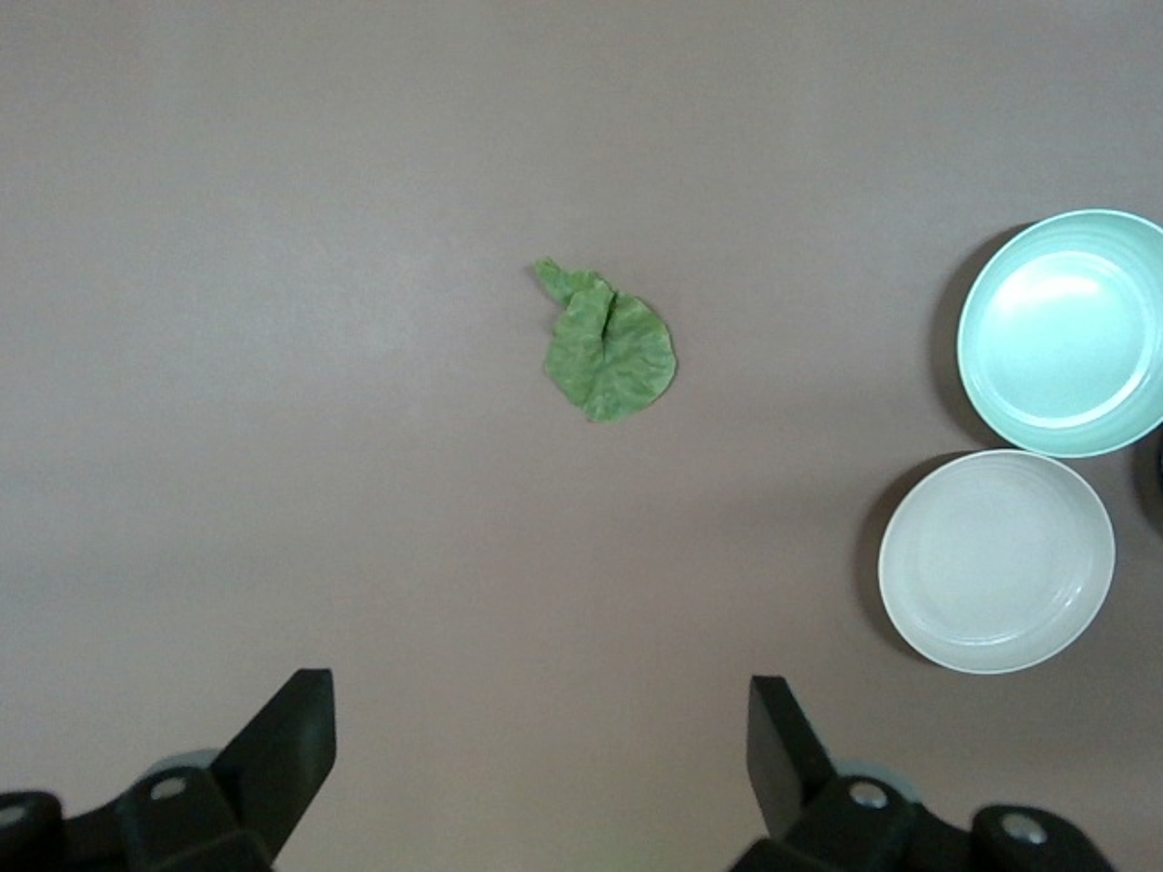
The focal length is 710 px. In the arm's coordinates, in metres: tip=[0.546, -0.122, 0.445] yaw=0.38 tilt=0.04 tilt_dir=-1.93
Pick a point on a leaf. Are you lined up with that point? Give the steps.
Leaf: at (611, 355)
Spot straight below the gripper: (589, 455)
Error right in the picture ≈ 0.020 m
Error up in the picture ≈ 0.086 m
Picture right, in the arm's axes = (cos(yaw), sin(yaw)) = (cos(0.38), sin(0.38)) = (0.929, 0.371)
Picture up, in the arm's axes = (-sin(yaw), cos(yaw)) = (-0.371, 0.929)
Move = error right · picture right + error up · picture up = 0.020 · (0.929, 0.371) + 0.086 · (-0.371, 0.929) = (-0.013, 0.087) m
New position = tip + move = (0.546, -0.122) + (-0.013, 0.087) = (0.533, -0.035) m
Distance to move = √((-0.013)² + 0.087²) = 0.088 m
Lined up (within 0.02 m)? 0.088 ≥ 0.02, so no
